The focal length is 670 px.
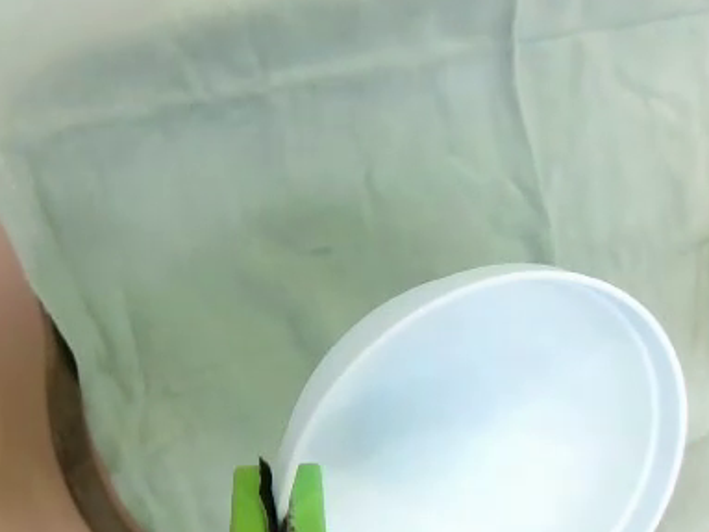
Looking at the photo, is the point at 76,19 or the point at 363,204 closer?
the point at 76,19

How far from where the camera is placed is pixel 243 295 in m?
0.245

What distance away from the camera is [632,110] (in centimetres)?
27.5

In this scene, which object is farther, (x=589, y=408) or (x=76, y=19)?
(x=76, y=19)

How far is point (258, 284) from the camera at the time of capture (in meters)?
0.246

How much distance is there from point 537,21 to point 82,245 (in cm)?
18.9

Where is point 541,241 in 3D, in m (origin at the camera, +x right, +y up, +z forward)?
(0.078, 0.010, 0.273)

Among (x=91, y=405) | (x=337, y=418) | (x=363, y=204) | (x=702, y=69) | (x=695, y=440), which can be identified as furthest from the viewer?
(x=695, y=440)

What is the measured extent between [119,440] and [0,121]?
0.120 m

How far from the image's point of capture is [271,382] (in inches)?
9.96

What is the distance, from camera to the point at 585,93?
267 mm

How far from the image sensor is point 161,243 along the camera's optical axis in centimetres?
22.9

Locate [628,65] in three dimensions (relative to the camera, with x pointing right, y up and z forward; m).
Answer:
(0.120, 0.088, 0.270)

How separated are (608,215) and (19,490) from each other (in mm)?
276

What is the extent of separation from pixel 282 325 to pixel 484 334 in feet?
0.338

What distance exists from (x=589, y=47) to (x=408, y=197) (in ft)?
0.334

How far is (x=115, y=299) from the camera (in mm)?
224

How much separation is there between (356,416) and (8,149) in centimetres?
14.0

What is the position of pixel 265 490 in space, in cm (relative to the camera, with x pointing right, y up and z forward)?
(-1.8, -4.7, 13.4)

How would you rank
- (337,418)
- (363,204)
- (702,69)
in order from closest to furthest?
1. (337,418)
2. (363,204)
3. (702,69)

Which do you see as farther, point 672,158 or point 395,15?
point 672,158

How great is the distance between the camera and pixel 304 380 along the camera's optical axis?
0.843ft

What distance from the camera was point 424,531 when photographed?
18.0 centimetres
